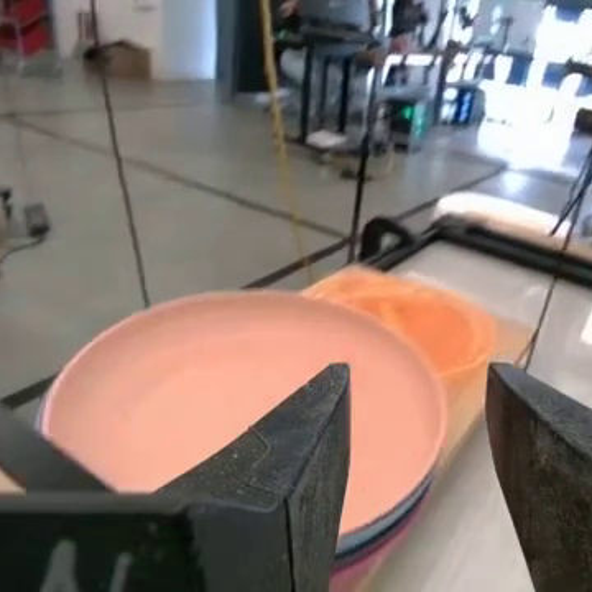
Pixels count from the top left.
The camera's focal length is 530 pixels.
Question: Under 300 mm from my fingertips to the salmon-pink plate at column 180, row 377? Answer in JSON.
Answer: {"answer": true}

